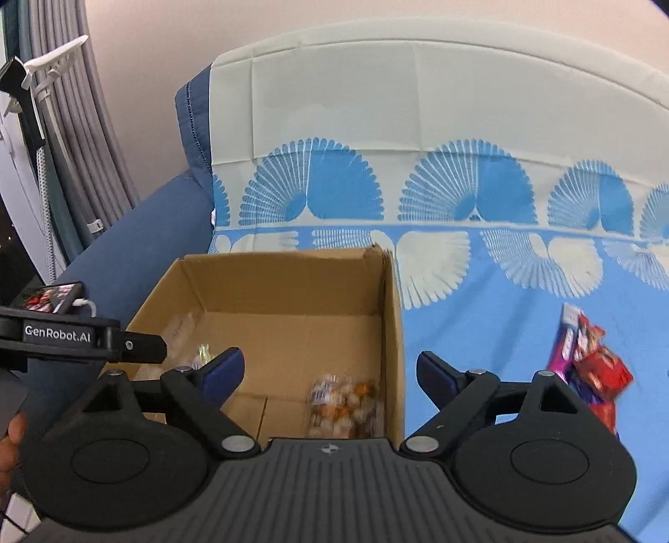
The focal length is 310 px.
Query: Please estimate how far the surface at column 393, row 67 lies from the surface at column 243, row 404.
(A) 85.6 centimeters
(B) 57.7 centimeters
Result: (B)
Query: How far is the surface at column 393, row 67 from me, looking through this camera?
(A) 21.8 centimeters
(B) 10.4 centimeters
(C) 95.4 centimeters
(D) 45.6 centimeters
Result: (D)
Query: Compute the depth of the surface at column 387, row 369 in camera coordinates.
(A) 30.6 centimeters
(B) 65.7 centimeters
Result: (A)
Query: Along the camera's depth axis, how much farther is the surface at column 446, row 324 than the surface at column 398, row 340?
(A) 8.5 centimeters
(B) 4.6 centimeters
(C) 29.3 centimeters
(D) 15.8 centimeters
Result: (D)
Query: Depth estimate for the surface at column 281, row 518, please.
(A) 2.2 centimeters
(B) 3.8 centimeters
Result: (B)
